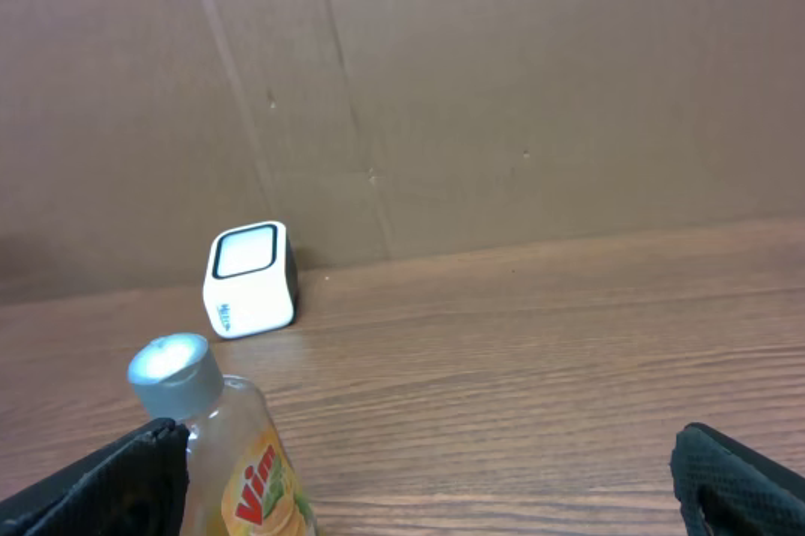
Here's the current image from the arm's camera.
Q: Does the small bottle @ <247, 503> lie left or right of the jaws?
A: left
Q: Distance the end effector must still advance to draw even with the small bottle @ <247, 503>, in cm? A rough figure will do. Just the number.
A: 8
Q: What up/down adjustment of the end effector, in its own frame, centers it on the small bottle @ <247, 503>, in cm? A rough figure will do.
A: down 11
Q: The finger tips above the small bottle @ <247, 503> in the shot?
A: yes
